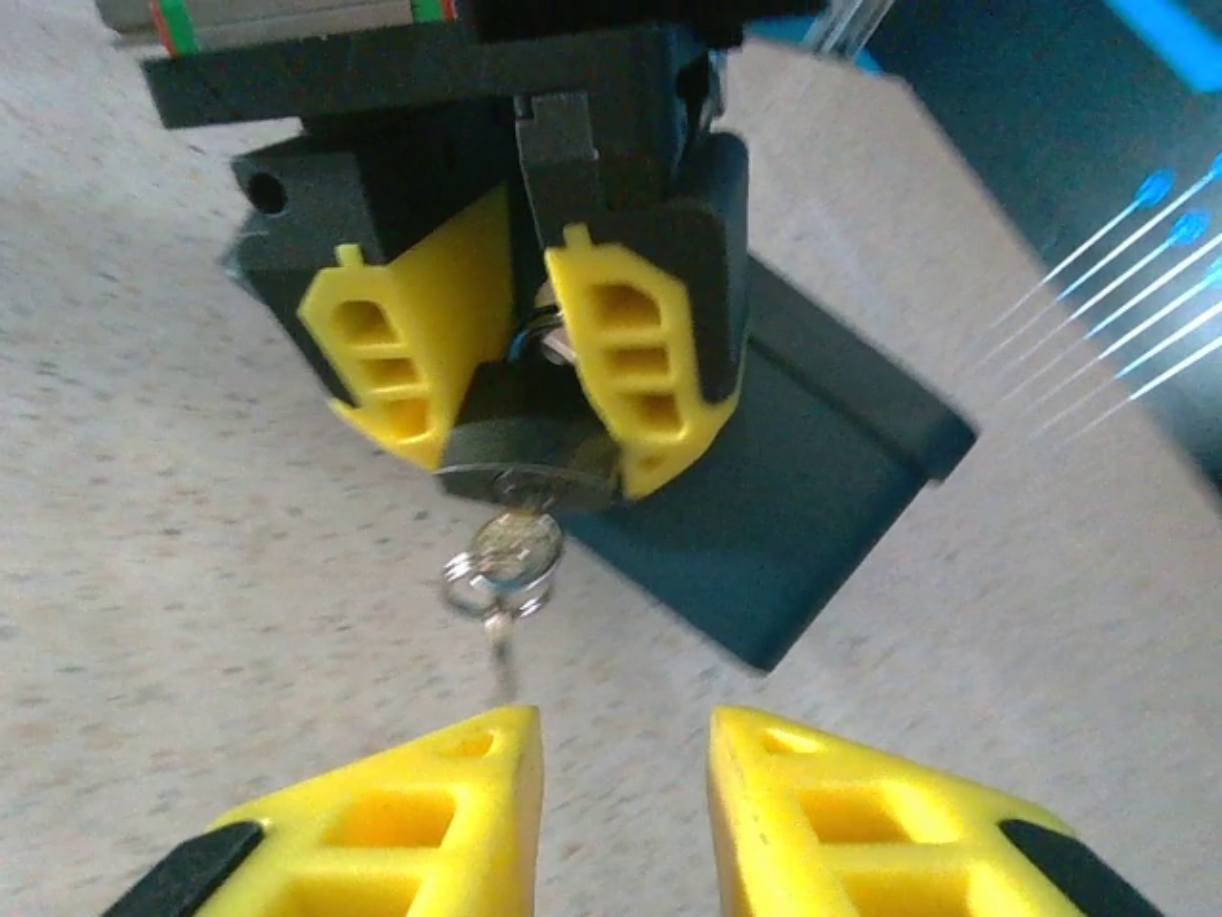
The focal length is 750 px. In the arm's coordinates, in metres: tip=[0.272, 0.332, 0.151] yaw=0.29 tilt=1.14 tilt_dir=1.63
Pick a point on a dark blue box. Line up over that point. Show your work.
Dark blue box: pixel (802, 488)
Where the gripper would land: (394, 881)
Error right in the image ≈ 0.054 m
Error up in the image ≈ 0.066 m
Image right, in the arm's axes = (cos(yaw), sin(yaw)) = (cos(0.29), sin(0.29)) = (0.958, 0.286)
Image up, in the arm's axes = (-sin(yaw), cos(yaw)) = (-0.286, 0.958)
Move = error right · image right + error up · image up = 0.054 · (0.958, 0.286) + 0.066 · (-0.286, 0.958) = (0.033, 0.079) m
Goal = tip + move = (0.272, 0.332) + (0.033, 0.079) = (0.305, 0.411) m
Distance to move = √(0.033² + 0.079²) = 0.086 m
Already lined up (within 0.02 m)? 0.086 ≥ 0.02, so no
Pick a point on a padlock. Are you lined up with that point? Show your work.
Padlock: pixel (533, 467)
Where the gripper would land: (394, 881)
Error right in the image ≈ -0.009 m, after correcting for the viewing angle (in raw pixels, the point is right of the landing spot)
Error up in the image ≈ 0.051 m
Image right, in the arm's axes = (cos(yaw), sin(yaw)) = (cos(0.29), sin(0.29)) = (0.958, 0.286)
Image up, in the arm's axes = (-sin(yaw), cos(yaw)) = (-0.286, 0.958)
Move = error right · image right + error up · image up = -0.009 · (0.958, 0.286) + 0.051 · (-0.286, 0.958) = (-0.023, 0.046) m
Goal = tip + move = (0.272, 0.332) + (-0.023, 0.046) = (0.249, 0.378) m
Distance to move = √((-0.023)² + 0.046²) = 0.051 m
Lined up (within 0.02 m)? 0.051 ≥ 0.02, so no
